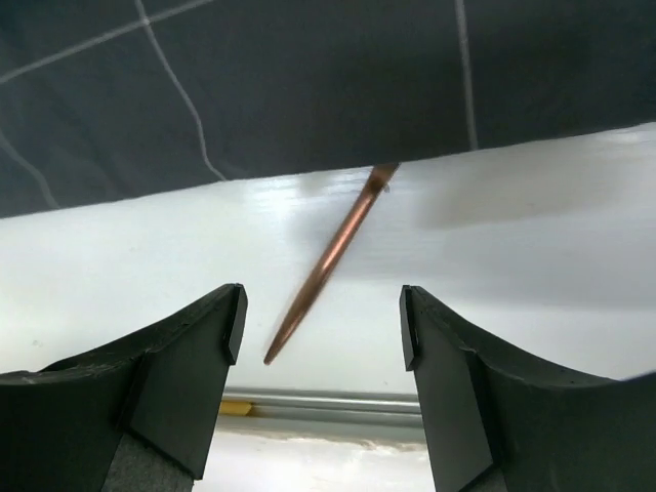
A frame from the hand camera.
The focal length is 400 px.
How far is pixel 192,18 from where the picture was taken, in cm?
13.2

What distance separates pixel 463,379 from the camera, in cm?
8.3

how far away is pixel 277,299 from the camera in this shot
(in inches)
8.3

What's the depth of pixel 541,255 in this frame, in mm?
161

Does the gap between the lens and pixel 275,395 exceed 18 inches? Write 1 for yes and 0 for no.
0

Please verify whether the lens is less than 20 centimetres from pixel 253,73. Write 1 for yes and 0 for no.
1

